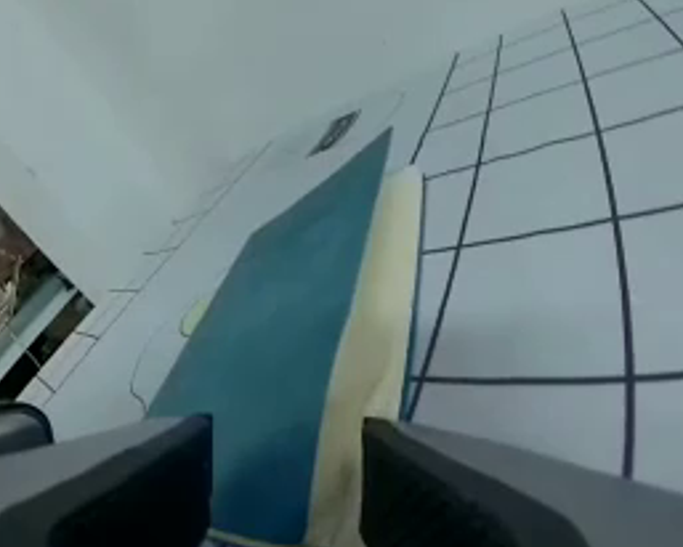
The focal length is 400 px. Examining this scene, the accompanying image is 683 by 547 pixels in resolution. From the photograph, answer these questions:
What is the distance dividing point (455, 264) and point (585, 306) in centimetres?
6.1

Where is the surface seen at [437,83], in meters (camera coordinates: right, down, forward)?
(0.096, -0.179, 0.357)

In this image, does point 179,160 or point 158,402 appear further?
point 179,160

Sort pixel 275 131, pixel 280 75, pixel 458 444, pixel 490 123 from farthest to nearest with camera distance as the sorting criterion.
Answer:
pixel 275 131 → pixel 280 75 → pixel 490 123 → pixel 458 444

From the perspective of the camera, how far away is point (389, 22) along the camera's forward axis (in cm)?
39.4

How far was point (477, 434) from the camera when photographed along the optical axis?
0.120 meters

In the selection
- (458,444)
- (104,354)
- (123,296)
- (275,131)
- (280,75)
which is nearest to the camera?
(458,444)

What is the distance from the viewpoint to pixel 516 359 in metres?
0.130

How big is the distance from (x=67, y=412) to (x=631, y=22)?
52.7cm

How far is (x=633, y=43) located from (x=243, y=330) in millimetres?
297

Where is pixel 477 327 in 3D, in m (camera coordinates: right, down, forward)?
(0.050, 0.020, 0.148)

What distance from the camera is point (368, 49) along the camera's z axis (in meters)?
0.426

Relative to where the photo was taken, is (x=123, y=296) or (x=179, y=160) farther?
(x=179, y=160)

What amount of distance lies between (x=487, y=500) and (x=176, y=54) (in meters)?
0.642

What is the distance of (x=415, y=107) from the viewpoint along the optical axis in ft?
1.128

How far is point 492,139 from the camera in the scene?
23.4 centimetres

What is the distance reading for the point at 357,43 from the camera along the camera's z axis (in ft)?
1.394

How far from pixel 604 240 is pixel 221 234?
0.322m

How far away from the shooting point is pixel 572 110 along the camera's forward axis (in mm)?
206

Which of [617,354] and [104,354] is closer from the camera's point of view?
[617,354]

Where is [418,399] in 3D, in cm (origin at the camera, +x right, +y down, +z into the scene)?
(2.7, 4.4, 13.9)

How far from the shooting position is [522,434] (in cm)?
11.2

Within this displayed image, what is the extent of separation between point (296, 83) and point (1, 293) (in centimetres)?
168.9
